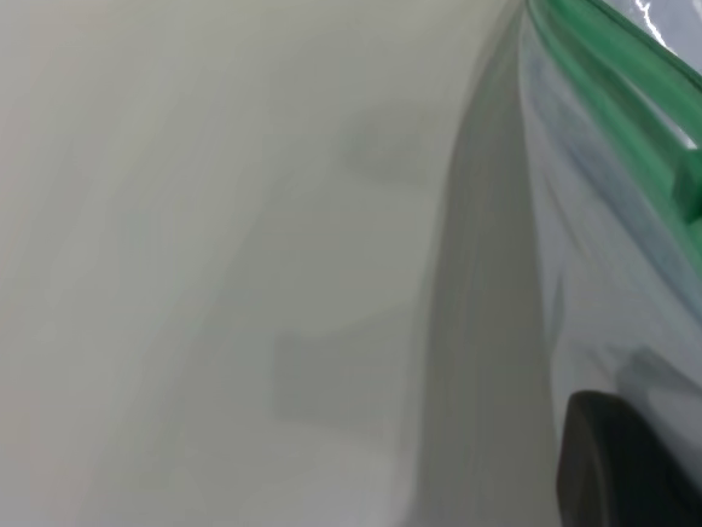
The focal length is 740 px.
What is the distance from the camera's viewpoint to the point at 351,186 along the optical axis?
0.237 meters

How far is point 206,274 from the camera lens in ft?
0.729

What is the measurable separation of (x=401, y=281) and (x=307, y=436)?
2.15 inches

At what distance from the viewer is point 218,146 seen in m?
0.241

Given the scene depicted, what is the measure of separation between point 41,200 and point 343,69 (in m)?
0.107

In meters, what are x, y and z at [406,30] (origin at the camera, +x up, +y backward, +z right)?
(0.082, -0.265, 0.020)

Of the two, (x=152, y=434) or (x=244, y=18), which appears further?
(x=244, y=18)

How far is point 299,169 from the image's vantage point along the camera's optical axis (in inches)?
9.42

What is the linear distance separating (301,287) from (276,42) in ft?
0.305

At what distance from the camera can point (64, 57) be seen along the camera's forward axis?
0.254m

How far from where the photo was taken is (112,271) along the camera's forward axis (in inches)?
8.70

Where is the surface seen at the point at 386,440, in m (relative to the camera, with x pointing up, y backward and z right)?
(-0.049, -0.202, 0.010)

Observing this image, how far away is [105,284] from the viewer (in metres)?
0.219

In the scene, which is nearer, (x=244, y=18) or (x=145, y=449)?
(x=145, y=449)

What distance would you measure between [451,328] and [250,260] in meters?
0.064

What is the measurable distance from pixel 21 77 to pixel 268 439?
0.148 m

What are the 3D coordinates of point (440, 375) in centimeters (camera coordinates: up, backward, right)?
(-3.2, -21.1, 2.6)

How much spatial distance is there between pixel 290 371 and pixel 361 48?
119 millimetres

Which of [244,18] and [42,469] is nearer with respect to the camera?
[42,469]

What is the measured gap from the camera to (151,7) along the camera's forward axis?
265mm

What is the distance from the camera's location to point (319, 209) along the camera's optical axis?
0.233m
